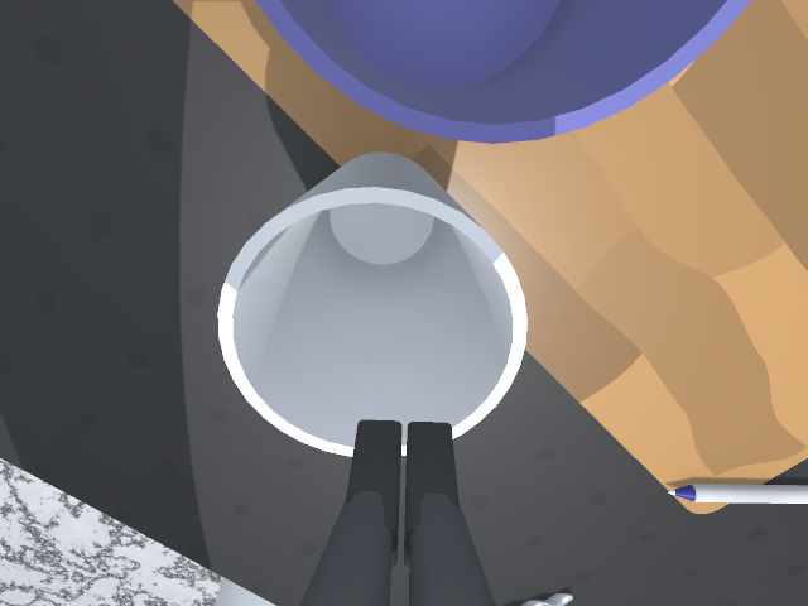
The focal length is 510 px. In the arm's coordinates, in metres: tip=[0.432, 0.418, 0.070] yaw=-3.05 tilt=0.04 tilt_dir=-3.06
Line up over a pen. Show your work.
Pen: at (744, 493)
Where the gripper would land: (398, 249)
Offset right in the picture ≈ 0.177 m
Offset up in the picture ≈ -0.127 m
Picture right, in the arm's axes = (cos(yaw), sin(yaw)) = (cos(-3.05), sin(-3.05)) = (-0.996, -0.091)
Picture up, in the arm's axes = (-sin(yaw), cos(yaw)) = (0.091, -0.996)
Move = offset right · picture right + offset up · picture up = 0.177 · (-0.996, -0.091) + (-0.127) · (0.091, -0.996) = (-0.188, 0.110) m
Target = tip + move = (0.432, 0.418) + (-0.188, 0.110) = (0.244, 0.528) m
Distance to move = √((-0.188)² + 0.110²) = 0.218 m
Lined up before moving (within 0.02 m)? 0.218 ≥ 0.02, so no
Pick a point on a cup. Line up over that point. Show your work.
Cup: at (371, 308)
Where the gripper would land: (398, 249)
Offset right in the picture ≈ -0.009 m
Offset up in the picture ≈ -0.010 m
Picture right, in the arm's axes = (cos(yaw), sin(yaw)) = (cos(-3.05), sin(-3.05)) = (-0.996, -0.091)
Picture up, in the arm's axes = (-sin(yaw), cos(yaw)) = (0.091, -0.996)
Move = offset right · picture right + offset up · picture up = -0.009 · (-0.996, -0.091) + (-0.010) · (0.091, -0.996) = (0.008, 0.011) m
Target = tip + move = (0.432, 0.418) + (0.008, 0.011) = (0.440, 0.429) m
Distance to move = √(0.008² + 0.011²) = 0.014 m
Lined up before moving (within 0.02 m)? 0.014 < 0.02, so yes
